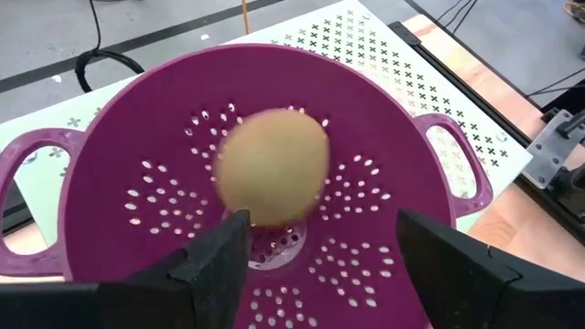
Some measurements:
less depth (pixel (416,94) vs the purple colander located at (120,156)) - The purple colander located at (120,156).
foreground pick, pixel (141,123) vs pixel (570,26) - Pixel (141,123).
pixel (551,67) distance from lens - 2124 mm.
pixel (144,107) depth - 129 mm.
